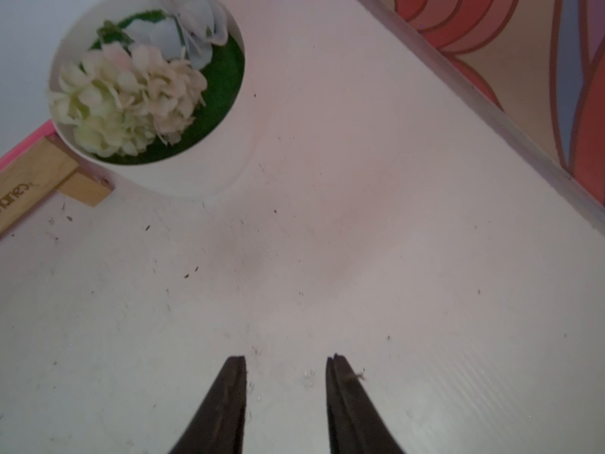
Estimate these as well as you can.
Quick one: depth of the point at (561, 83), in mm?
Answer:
~198mm
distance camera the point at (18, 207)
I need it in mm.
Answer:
~145mm
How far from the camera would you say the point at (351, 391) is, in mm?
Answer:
~74mm
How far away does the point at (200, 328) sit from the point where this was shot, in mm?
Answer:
~174mm
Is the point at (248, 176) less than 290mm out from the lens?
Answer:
yes
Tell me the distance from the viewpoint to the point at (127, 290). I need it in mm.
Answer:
~177mm
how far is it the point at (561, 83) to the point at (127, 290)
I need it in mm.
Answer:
~349mm
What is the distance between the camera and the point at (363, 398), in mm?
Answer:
~73mm
